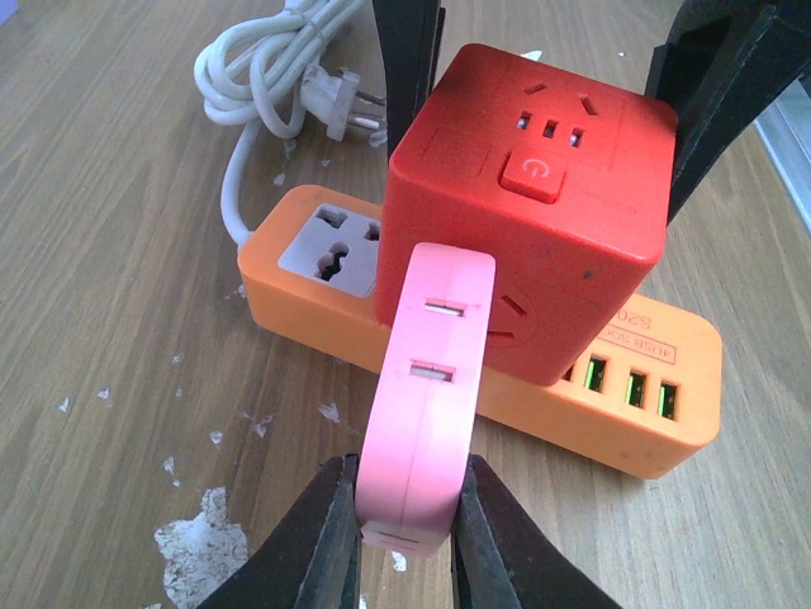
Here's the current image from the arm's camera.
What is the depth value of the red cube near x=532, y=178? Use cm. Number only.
10.1
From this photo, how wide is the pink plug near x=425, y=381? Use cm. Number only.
1.8
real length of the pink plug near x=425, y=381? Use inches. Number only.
2.4
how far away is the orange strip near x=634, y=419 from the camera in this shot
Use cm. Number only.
14.3
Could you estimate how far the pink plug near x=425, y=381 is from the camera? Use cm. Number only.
9.0
